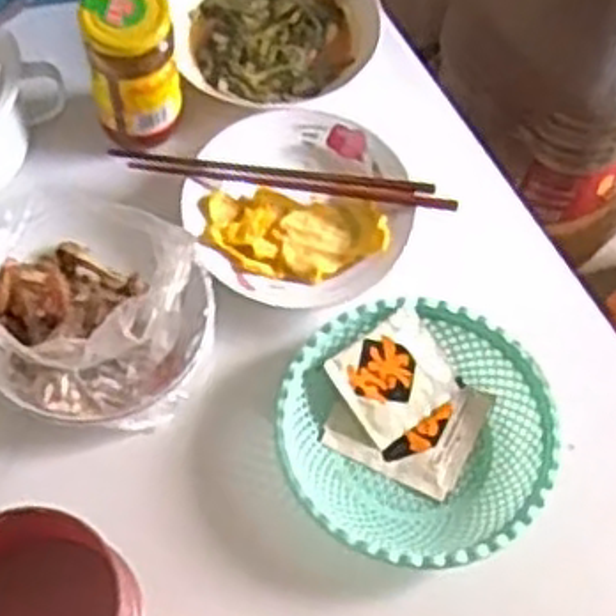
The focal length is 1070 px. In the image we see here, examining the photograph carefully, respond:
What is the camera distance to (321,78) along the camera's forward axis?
34.33 inches

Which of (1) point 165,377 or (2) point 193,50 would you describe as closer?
(1) point 165,377

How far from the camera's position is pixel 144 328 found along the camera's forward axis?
2.184 feet

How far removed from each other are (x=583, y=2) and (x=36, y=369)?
59.6cm

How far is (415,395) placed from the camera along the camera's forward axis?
747 millimetres

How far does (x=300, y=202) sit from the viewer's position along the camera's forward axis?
2.670ft

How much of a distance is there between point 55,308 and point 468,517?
32.1 centimetres

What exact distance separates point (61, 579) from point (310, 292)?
0.876 feet

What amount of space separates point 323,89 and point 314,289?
0.609ft

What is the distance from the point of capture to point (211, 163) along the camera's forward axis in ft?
2.66

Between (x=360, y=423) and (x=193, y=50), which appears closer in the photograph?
(x=360, y=423)

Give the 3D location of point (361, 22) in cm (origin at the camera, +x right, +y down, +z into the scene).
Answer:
(4.3, -23.1, 88.6)

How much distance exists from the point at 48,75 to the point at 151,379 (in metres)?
0.25

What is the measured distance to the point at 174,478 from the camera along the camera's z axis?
740 millimetres

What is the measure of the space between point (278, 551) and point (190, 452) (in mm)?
94

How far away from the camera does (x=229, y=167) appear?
0.82 metres

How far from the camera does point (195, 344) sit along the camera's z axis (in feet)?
2.41

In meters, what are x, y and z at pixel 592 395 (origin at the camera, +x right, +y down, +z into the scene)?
(0.206, 0.064, 0.784)

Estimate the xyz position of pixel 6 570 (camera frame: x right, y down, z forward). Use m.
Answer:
(-0.204, 0.178, 0.707)

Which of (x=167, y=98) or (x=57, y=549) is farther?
(x=167, y=98)

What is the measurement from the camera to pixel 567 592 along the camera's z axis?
73.2 cm
